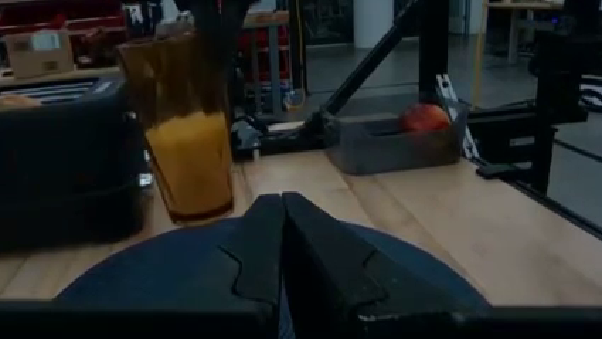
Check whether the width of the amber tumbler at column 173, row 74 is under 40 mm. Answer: nope
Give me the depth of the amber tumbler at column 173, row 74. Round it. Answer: about 0.36 m
